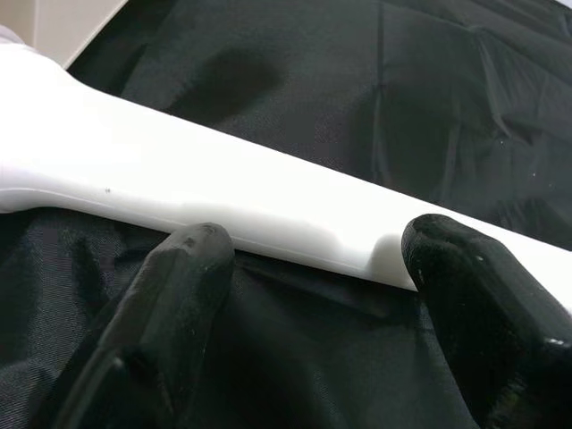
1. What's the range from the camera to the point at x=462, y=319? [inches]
2.8in
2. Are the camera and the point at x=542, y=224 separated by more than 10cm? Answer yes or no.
yes
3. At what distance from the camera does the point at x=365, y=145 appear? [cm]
16.6cm
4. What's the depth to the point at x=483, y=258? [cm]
6.9cm
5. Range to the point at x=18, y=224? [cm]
10.6cm
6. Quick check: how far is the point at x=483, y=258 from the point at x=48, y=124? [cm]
10.9cm
